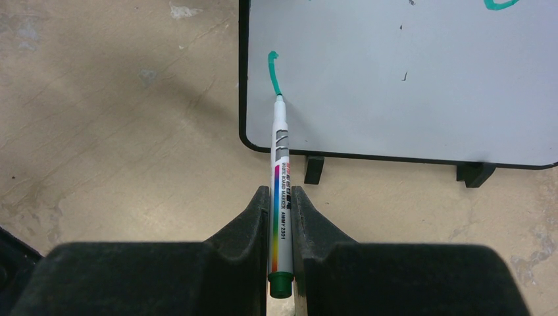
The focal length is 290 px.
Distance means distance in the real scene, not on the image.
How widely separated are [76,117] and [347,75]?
0.782 feet

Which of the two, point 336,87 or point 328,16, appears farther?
point 336,87

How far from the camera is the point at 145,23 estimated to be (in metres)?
0.26

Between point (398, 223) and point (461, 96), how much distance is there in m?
0.13

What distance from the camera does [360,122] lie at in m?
0.22

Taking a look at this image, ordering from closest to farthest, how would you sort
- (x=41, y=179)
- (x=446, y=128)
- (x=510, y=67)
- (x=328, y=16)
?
(x=328, y=16) → (x=510, y=67) → (x=446, y=128) → (x=41, y=179)

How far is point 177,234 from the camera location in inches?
10.16

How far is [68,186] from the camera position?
0.25m

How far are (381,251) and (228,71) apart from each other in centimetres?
26.2

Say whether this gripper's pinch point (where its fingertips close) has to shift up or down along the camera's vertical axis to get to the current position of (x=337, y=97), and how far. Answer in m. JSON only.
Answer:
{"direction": "up", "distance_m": 0.061}

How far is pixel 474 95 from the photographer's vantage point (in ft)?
0.66

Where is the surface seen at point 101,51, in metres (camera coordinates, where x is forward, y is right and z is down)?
(0.259, -0.167, -0.102)

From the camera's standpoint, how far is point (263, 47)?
0.567 feet

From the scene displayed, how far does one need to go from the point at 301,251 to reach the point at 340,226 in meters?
0.21

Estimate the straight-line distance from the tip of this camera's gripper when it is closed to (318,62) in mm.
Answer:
87

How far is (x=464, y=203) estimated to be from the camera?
28.6 cm

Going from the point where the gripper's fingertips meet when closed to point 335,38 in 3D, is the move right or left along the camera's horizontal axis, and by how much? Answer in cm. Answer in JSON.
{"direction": "right", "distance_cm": 3.2}

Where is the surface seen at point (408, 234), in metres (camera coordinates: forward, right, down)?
(0.279, 0.122, 0.070)

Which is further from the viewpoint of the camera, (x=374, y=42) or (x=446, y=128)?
(x=446, y=128)

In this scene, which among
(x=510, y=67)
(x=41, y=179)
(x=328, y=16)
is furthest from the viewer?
(x=41, y=179)

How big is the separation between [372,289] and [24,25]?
0.36m

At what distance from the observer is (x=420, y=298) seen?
1.22 inches

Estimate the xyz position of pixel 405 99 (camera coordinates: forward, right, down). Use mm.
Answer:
(202, 86, -45)

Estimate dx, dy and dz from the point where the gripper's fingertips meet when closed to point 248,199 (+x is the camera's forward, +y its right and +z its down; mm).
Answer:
(116, -32, 19)

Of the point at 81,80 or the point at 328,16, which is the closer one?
the point at 328,16

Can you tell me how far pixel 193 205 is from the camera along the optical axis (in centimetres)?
26.1

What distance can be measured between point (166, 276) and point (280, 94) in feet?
0.58
